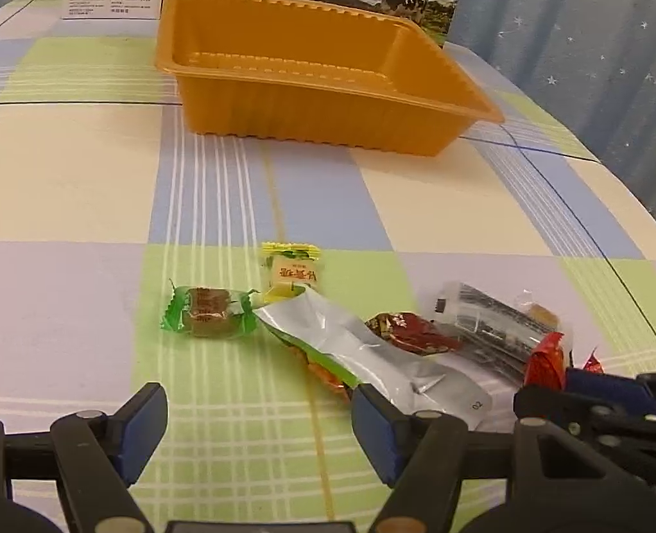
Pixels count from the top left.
Range to the surface at x=548, y=73? Roughly is fine.
87 cm
Range to the dark red candy at x=409, y=334? Roughly is fine.
22 cm
Range to the green-wrapped candy at x=210, y=311? Roughly is fine.
21 cm
Range to the orange tray at x=402, y=127? Roughly is fine.
37 cm
